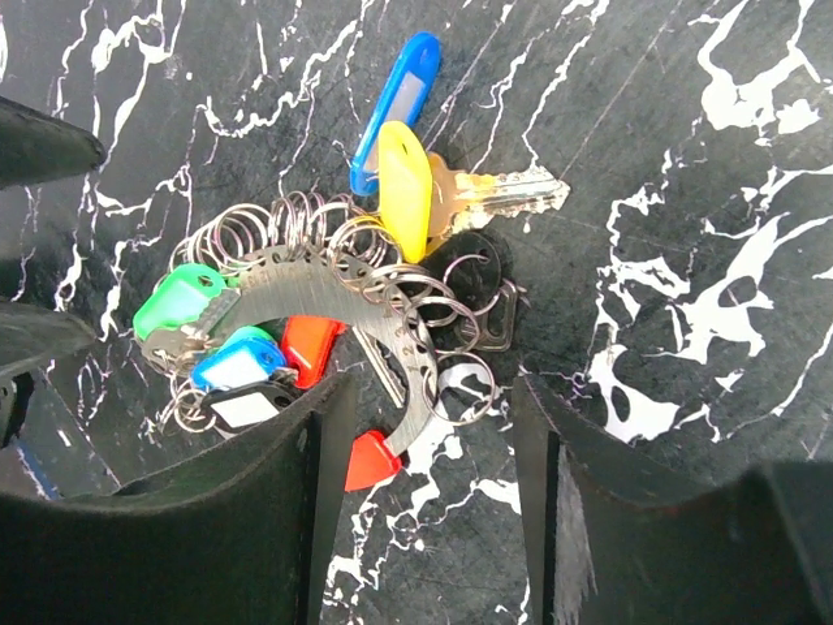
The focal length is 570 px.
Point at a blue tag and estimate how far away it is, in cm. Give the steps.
Location: (411, 78)
Edges: (358, 195), (431, 34)
Apparent size = √((431 − 358)² + (195 − 34)²) = 177 px
True size ≈ 5.0 cm
Depth = focal length × true size ÷ apparent size = 570 × 5.0 ÷ 177 = 16.1 cm
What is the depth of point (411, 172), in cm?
14.8
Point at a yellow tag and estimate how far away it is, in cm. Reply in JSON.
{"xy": [404, 162], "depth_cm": 14.8}
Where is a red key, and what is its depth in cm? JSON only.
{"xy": [311, 332], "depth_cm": 20.5}
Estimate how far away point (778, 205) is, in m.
0.13
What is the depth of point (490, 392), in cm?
17.8
